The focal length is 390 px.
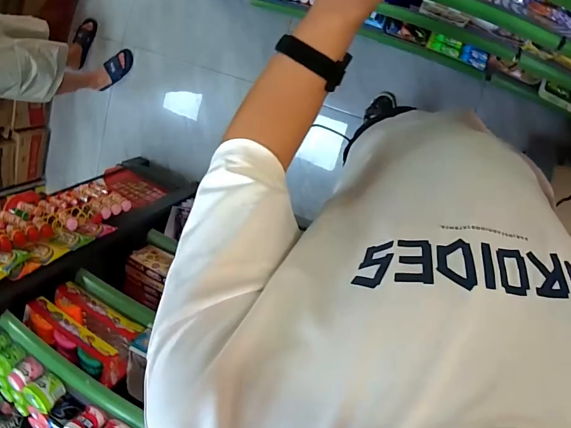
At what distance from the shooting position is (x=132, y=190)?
4.517 feet

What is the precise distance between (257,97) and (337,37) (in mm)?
105

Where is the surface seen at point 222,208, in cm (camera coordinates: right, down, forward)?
(-5.4, -0.5, 33.7)

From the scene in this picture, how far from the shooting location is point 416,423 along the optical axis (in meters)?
0.18

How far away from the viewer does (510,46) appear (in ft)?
2.67

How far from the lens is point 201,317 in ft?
0.87

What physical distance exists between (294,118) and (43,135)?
74.64 inches

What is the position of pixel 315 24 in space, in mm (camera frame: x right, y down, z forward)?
(30, -193, 367)

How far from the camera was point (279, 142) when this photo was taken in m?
0.39

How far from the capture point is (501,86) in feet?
3.64

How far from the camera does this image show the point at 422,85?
4.329 ft

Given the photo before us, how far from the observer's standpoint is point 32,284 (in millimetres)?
810

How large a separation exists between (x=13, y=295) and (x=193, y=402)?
2.684ft

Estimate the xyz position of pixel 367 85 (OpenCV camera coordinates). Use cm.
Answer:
(27.7, -42.9, 124.4)

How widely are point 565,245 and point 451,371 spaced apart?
0.18 metres

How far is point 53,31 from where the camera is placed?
1436 mm
